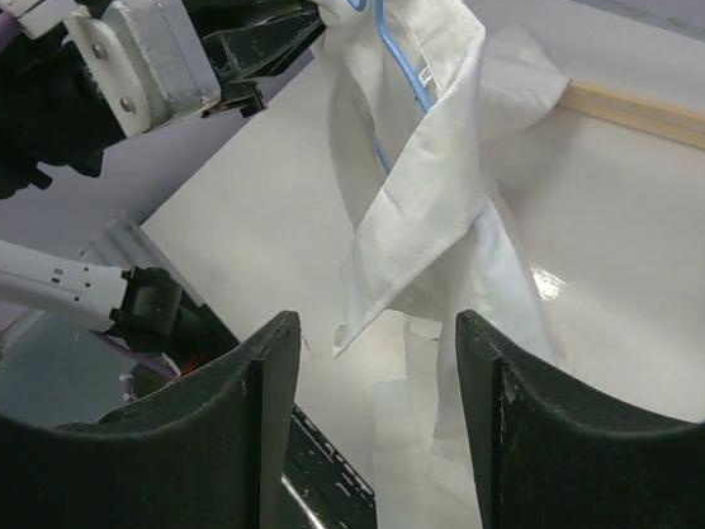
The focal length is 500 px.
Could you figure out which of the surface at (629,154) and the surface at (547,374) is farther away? The surface at (629,154)
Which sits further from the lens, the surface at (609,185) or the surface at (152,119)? The surface at (609,185)
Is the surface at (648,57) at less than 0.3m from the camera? No
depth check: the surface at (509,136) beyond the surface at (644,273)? Yes
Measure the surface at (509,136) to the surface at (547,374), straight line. 0.630m
